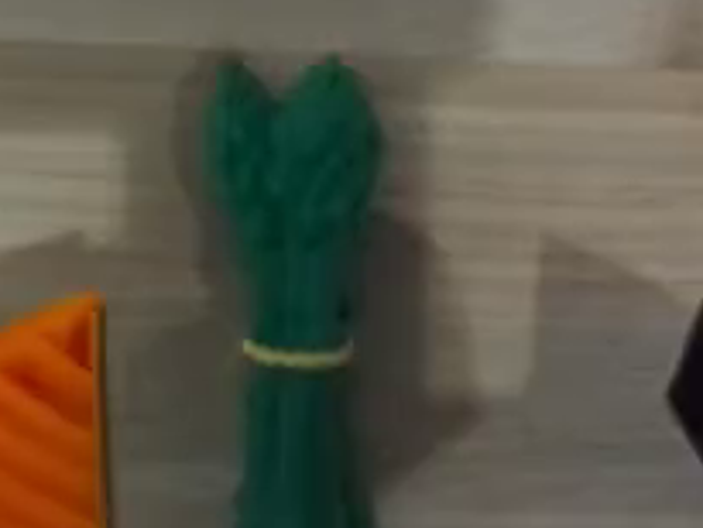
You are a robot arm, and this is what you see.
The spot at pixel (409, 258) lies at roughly 216 millimetres from the camera.
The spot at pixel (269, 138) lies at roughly 198 millimetres from the camera.
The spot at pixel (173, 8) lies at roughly 198 millimetres from the camera.
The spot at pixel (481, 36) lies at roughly 212 millimetres from the camera.
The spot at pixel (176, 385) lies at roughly 210 millimetres from the camera.
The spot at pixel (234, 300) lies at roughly 211 millimetres from the camera.
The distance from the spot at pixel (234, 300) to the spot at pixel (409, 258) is 30 millimetres.
